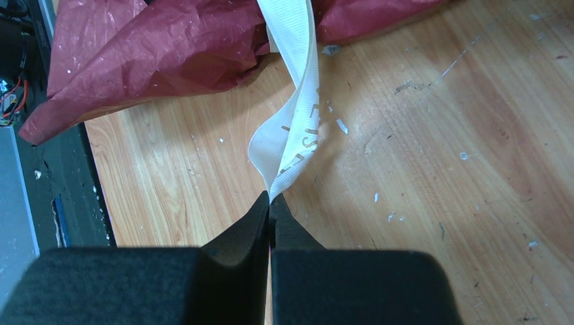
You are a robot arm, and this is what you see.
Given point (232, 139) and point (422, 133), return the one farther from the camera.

Point (232, 139).

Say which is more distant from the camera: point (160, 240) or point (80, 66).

Point (160, 240).

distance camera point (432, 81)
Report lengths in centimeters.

13 cm.

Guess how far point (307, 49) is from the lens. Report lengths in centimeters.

12 cm.

